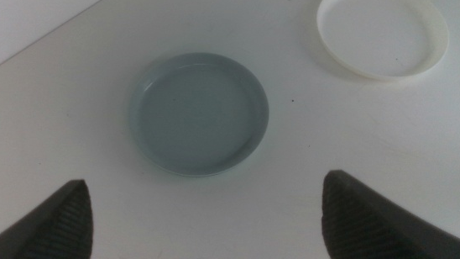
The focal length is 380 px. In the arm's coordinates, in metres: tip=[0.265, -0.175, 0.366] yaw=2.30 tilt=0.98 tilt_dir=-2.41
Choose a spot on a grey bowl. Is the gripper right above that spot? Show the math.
Grey bowl: pixel (199, 113)
Spot straight below the gripper: below the picture
Gap right in the picture: about -0.011 m
Gap up in the picture: about 0.250 m
Picture right, in the arm's axes = (cos(yaw), sin(yaw)) = (cos(2.30), sin(2.30)) = (-0.666, 0.746)
Picture up, in the arm's axes = (-sin(yaw), cos(yaw)) = (-0.746, -0.666)
Move = gap right * picture right + gap up * picture up = -0.011 * (-0.666, 0.746) + 0.250 * (-0.746, -0.666) = (-0.179, -0.175) m
Target = tip + move = (0.265, -0.175) + (-0.179, -0.175) = (0.086, -0.350) m
Length of the move = sqrt((-0.179)^2 + (-0.175)^2) = 0.250 m
Lined up (within 0.02 m)? 0.250 >= 0.02, so no
